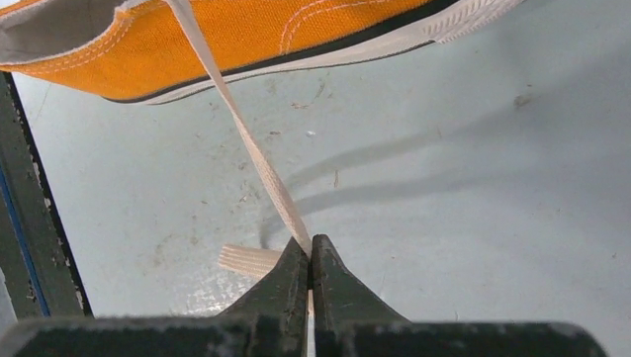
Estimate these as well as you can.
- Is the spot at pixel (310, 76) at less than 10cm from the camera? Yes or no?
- No.
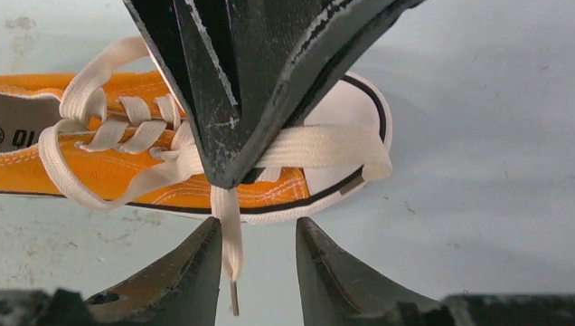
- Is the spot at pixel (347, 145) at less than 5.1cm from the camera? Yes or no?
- No.
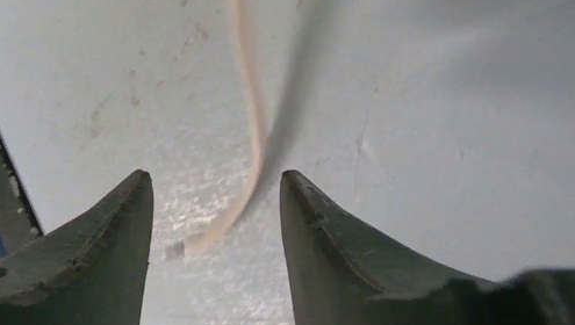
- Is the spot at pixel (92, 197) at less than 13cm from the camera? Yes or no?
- No.
